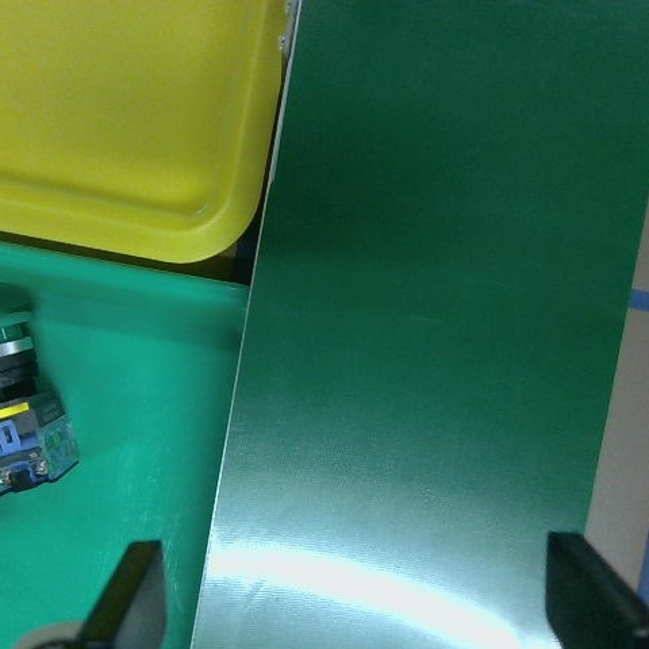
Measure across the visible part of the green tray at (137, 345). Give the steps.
Physical size ≈ 18.4 cm
Edge pixels: (58, 253), (58, 621)
Size in pixels = 621 − 253 = 368 px
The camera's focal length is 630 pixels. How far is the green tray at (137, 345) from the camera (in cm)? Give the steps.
Distance = focal length × physical size / size in pixels = 630 × 18.4 / 368 = 31.5 cm
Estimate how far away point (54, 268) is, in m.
0.28
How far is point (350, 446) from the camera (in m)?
0.25
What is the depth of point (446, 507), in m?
0.25
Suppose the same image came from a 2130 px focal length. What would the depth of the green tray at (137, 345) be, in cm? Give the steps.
Distance = focal length × physical size / size in pixels = 2130 × 18.4 / 368 = 106.5 cm
